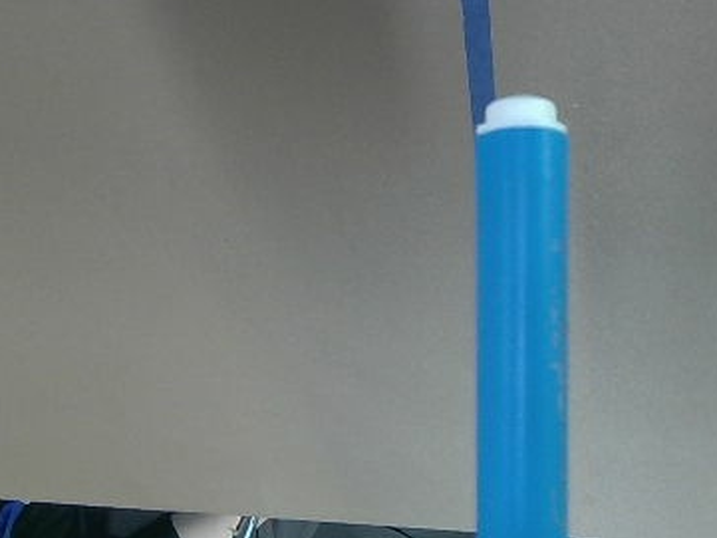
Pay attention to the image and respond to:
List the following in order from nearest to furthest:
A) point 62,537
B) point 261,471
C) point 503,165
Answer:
point 503,165, point 261,471, point 62,537

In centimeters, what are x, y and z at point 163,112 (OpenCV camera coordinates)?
(-8.1, -6.5, 39.2)

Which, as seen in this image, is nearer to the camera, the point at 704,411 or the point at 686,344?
the point at 686,344

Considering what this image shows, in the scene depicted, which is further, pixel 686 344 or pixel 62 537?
pixel 62 537

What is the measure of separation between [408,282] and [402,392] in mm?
87

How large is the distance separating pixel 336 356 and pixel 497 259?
36.7 cm

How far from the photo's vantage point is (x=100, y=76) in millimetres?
386

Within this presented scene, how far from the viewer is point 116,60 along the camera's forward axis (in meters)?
0.378

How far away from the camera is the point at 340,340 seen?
47.7cm

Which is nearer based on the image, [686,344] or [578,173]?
[578,173]

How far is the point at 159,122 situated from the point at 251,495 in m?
0.299

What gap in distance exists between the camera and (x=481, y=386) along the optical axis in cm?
12.6

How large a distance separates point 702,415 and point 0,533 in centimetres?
79.6

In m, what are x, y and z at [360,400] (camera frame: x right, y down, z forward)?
(0.001, 0.073, 0.511)

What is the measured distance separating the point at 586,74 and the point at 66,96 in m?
0.215

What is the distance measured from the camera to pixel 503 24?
33.0 centimetres

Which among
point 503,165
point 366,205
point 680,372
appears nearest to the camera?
point 503,165

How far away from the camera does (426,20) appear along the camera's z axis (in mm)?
336

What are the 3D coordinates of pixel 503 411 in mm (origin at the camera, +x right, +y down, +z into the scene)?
(20, 20, 126)

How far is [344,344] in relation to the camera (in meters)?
0.479

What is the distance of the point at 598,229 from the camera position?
15.29 inches

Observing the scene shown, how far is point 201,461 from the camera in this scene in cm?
58.9

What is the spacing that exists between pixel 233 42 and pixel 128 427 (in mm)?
298
